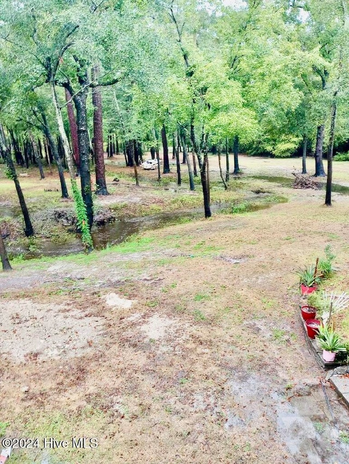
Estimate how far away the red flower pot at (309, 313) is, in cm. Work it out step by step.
Opposite edges: (300, 312), (316, 312)
Real size ≈ 28.9 cm
Size in pixels = 316 - 300 = 16 px
Focal length ≈ 340 px
Depth = focal length · real size / size in pixels = 340 · 28.9 / 16 = 614.1 cm
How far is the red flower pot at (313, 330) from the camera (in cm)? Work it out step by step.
Opposite edges: (312, 319), (312, 339)
Real size ≈ 35.3 cm
Size in pixels = 339 - 319 = 20 px
Depth = focal length · real size / size in pixels = 340 · 35.3 / 20 = 600.1 cm
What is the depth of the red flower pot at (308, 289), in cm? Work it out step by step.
Opposite edges: (300, 288), (316, 288)
Real size ≈ 36.4 cm
Size in pixels = 316 - 300 = 16 px
Depth = focal length · real size / size in pixels = 340 · 36.4 / 16 = 773.5 cm
